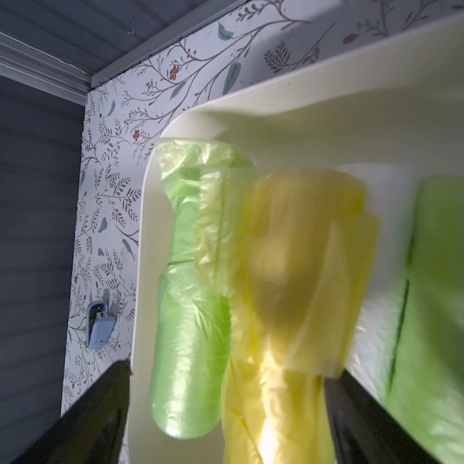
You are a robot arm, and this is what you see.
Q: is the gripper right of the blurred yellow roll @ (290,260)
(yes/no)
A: no
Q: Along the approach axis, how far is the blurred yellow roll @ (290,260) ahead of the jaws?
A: approx. 1.7 cm
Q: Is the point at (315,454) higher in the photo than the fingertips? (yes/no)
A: no
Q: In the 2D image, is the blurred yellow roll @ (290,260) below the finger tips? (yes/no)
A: no
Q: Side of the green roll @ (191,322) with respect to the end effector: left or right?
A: left
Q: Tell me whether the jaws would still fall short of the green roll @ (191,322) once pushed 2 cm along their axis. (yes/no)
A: yes
